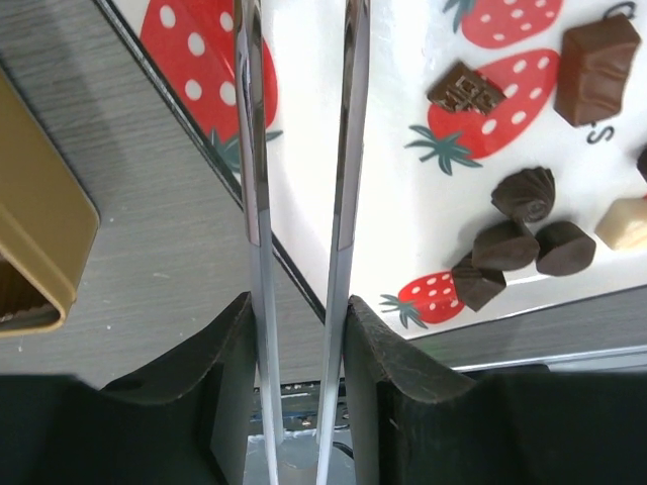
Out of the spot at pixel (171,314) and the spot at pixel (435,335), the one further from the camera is the spot at pixel (435,335).
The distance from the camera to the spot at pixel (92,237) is 21.4 centimeters.
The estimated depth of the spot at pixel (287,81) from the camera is 17.1 centimeters.
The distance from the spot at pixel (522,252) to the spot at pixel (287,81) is 15.2 centimeters.
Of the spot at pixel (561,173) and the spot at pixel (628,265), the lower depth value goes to the spot at pixel (561,173).
